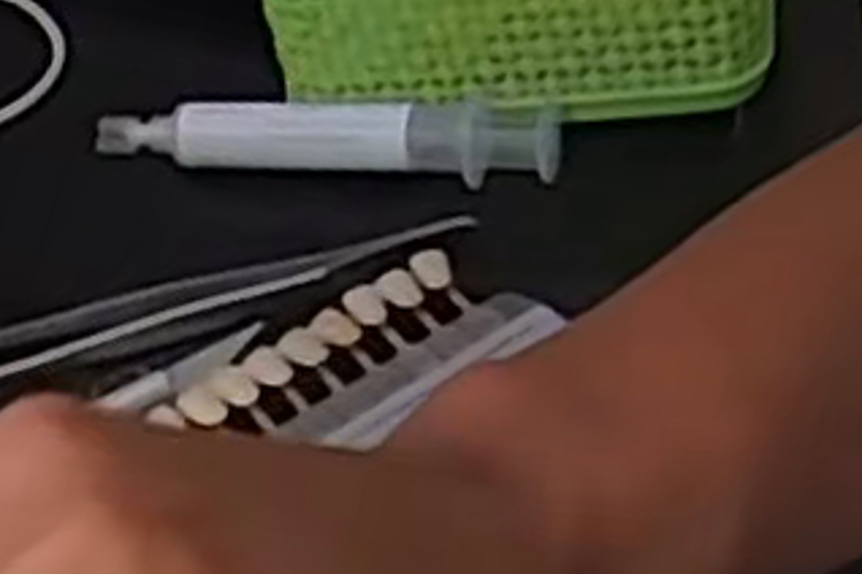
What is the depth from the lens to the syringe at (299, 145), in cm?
49.0
